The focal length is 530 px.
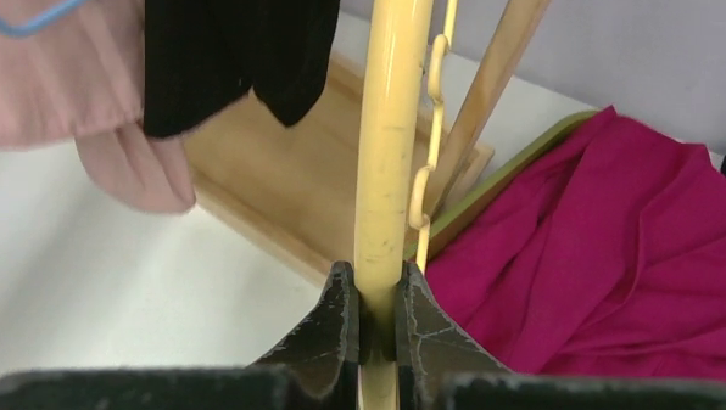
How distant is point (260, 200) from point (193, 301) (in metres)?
0.129

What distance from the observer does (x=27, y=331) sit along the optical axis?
1.651 feet

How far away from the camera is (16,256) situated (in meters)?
0.534

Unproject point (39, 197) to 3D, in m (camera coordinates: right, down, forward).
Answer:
(-0.337, -0.007, 0.563)

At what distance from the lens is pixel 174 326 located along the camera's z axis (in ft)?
1.709

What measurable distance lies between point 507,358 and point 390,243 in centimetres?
31.9

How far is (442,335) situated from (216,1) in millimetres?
246

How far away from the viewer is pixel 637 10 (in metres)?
0.592

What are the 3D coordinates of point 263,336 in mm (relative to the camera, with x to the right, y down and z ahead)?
(-98, 131, 527)

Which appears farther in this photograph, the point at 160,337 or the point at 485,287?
the point at 160,337

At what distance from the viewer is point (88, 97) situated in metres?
0.276

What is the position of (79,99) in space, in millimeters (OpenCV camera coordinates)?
(-144, -54, 274)

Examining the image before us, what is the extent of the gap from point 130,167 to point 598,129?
398mm

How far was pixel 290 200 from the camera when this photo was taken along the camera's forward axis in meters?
0.592

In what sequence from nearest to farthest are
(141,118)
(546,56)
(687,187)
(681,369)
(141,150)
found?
(141,118), (141,150), (681,369), (687,187), (546,56)

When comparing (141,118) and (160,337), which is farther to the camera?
(160,337)

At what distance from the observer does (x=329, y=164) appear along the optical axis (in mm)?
619

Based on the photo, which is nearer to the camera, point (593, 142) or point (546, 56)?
point (593, 142)

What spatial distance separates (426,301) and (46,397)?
3.27 inches

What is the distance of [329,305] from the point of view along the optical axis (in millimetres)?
107

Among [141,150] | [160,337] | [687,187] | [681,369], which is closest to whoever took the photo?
[141,150]

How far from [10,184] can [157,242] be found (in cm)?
16.8

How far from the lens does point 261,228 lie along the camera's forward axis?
54.2 cm
